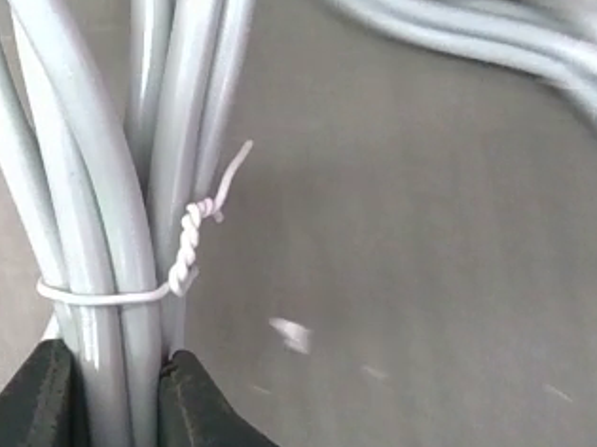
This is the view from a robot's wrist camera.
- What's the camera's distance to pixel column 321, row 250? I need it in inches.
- 10.0 in
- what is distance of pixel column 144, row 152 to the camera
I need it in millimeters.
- 129 mm
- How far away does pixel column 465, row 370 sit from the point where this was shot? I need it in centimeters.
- 26.0 cm
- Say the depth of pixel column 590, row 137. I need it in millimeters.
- 267 mm
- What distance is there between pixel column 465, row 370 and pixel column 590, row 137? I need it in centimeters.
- 7.9 cm
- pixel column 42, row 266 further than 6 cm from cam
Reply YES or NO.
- YES
